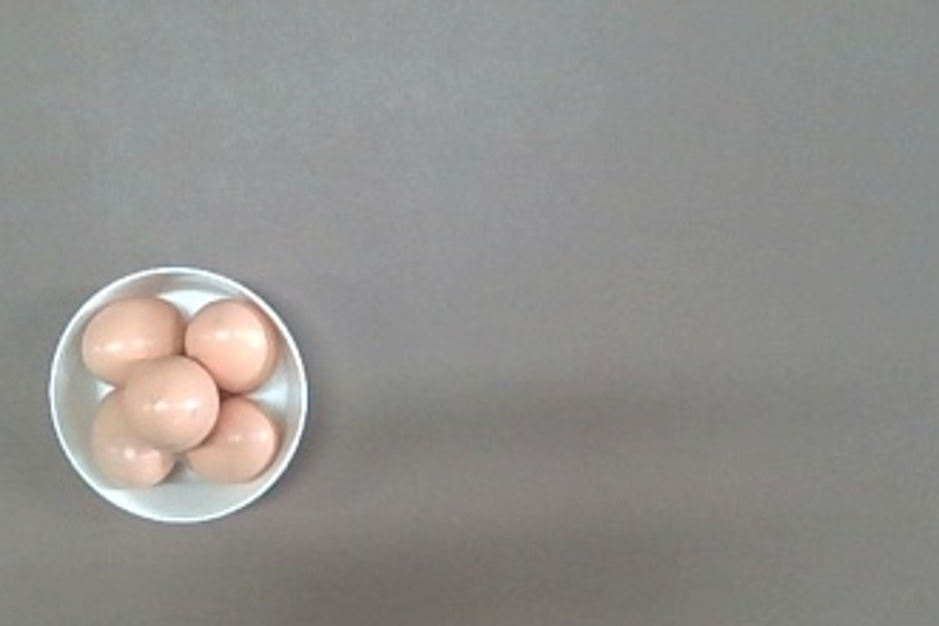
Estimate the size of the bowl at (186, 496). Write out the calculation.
Real size ≈ 12.1 cm
Edges: (49, 395), (305, 395)
Size in pixels = 305 - 49 = 256 px
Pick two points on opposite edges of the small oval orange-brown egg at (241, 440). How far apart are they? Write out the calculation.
Real size ≈ 3.9 cm
Edges: (216, 479), (261, 410)
Size in pixels = sqrt((261 - 216)^2 + (479 - 410)^2) = 82 px
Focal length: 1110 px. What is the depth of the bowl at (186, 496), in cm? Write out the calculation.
Distance = focal length * real size / size in pixels = 1110 * 12.1 / 256 = 52.5 cm
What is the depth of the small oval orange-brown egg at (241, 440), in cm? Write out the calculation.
Distance = focal length * real size / size in pixels = 1110 * 3.9 / 82 = 52.8 cm
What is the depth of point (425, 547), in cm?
56.8
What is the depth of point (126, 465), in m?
0.512
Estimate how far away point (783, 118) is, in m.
0.537
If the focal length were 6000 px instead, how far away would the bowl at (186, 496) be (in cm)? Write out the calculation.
Distance = focal length * real size / size in pixels = 6000 * 12.1 / 256 = 283.6 cm
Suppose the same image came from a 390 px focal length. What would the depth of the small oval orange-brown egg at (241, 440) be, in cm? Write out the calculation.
Distance = focal length * real size / size in pixels = 390 * 3.9 / 82 = 18.5 cm
